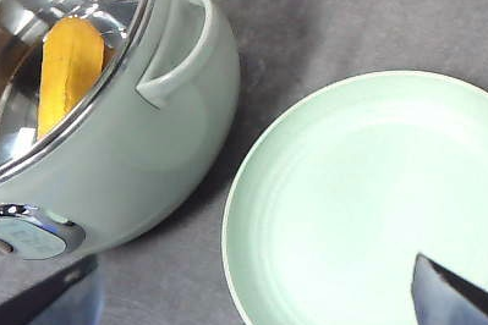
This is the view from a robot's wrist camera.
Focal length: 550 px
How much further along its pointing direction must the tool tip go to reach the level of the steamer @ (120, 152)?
That'd be 189 millimetres.
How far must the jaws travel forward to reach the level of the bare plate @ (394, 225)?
188 millimetres ahead.
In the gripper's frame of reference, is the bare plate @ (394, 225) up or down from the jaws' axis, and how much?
It's 88 millimetres down in the gripper's frame.
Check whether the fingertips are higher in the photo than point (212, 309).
Yes.
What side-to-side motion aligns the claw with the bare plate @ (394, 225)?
Should be 85 millimetres right.
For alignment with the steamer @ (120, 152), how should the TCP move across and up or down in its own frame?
It's 80 millimetres left and 39 millimetres down.
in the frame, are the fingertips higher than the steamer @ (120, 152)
No.
